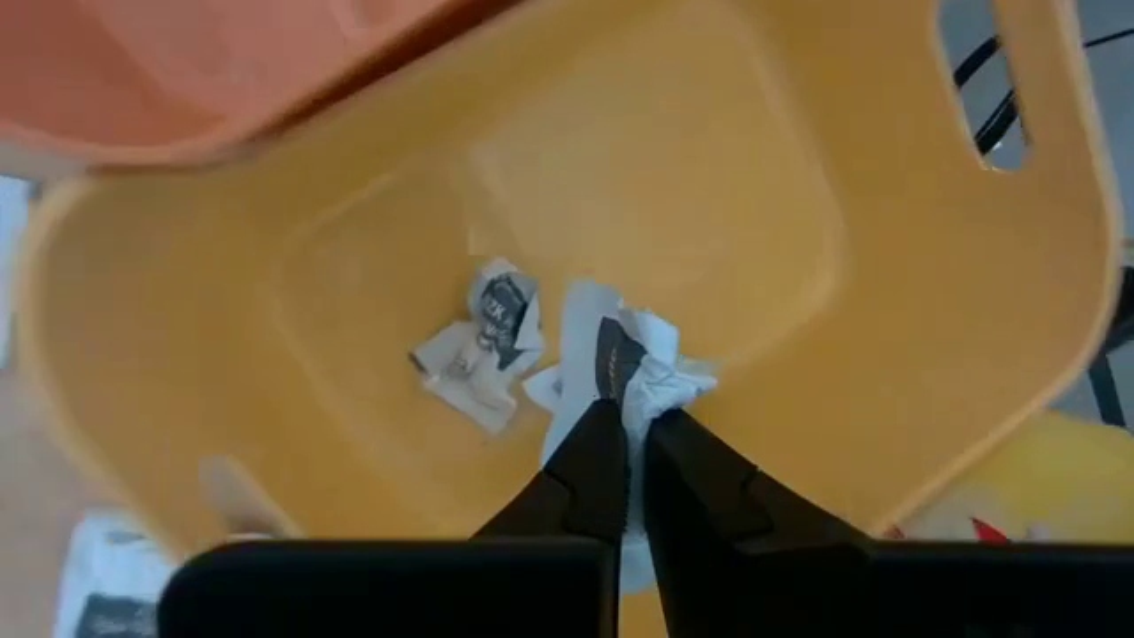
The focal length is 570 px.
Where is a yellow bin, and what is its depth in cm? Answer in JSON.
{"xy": [702, 151], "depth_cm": 18.3}
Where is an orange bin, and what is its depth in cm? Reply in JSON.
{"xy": [147, 80], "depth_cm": 13.8}
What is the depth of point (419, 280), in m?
0.167
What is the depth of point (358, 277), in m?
0.162
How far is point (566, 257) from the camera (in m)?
0.177
